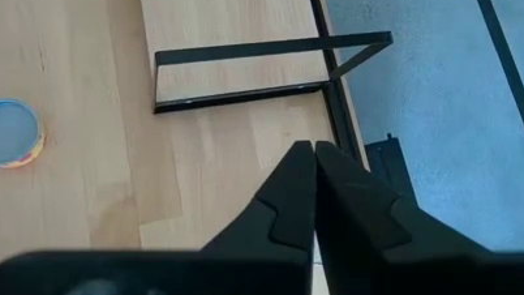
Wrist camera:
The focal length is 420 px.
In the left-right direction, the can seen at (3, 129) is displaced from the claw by 26.2 cm left.
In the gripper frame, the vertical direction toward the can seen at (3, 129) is down.
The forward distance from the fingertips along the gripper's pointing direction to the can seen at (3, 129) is 26.5 cm.
